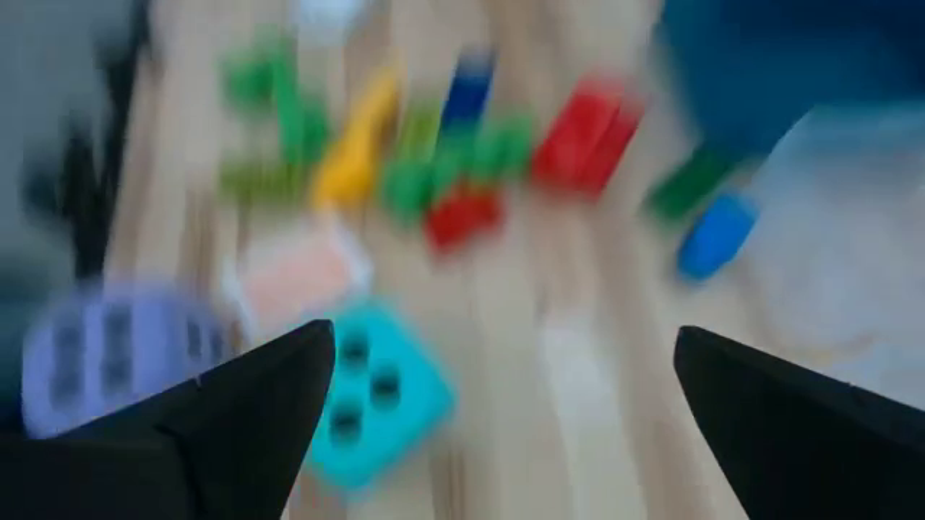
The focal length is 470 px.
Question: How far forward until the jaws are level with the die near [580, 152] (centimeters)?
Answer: 28.4

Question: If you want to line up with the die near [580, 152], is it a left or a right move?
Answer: right

